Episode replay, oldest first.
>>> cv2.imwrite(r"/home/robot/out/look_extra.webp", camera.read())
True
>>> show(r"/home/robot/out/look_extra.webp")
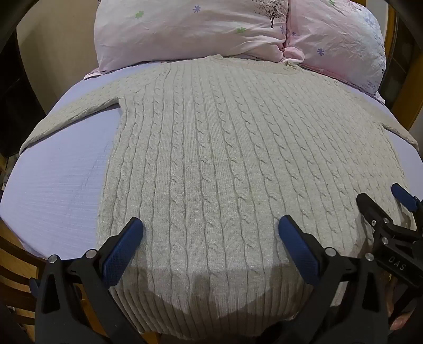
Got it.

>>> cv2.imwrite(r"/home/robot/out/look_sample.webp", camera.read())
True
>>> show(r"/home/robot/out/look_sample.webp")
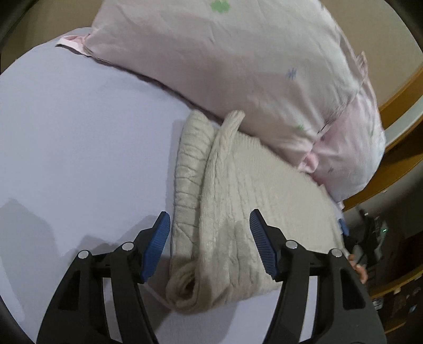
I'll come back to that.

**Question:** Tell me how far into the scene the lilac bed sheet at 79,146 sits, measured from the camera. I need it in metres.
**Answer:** About 0.108m.

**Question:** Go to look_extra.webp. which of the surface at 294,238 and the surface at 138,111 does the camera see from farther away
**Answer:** The surface at 138,111.

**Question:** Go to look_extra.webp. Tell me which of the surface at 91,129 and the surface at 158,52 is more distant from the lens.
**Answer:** The surface at 158,52.

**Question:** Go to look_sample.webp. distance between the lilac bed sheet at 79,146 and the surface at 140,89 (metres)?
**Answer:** About 0.117m.

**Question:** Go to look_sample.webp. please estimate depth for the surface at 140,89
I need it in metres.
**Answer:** About 0.182m.

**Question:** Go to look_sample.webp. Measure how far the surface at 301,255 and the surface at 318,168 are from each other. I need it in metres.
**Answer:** About 0.427m.

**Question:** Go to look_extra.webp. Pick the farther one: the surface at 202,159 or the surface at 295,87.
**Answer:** The surface at 295,87.

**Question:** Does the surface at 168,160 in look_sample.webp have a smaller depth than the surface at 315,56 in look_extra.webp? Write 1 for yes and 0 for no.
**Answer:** 1

